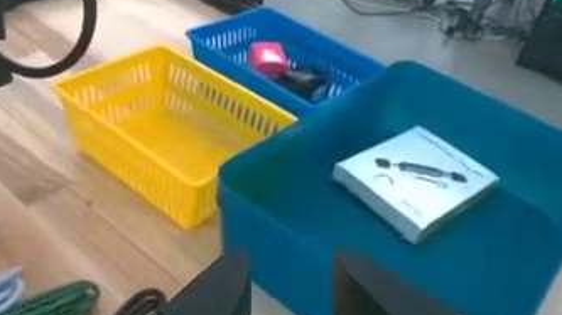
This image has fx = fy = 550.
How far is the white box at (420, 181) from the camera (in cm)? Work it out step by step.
Real size ≈ 8.3 cm
Edges: (378, 145), (457, 213)
Size in pixels = sqrt((457 - 378)^2 + (213 - 145)^2) = 104 px
Depth = focal length * real size / size in pixels = 550 * 8.3 / 104 = 43.9 cm
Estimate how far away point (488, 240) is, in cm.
41.5
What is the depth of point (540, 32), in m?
2.626
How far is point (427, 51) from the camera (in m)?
2.697
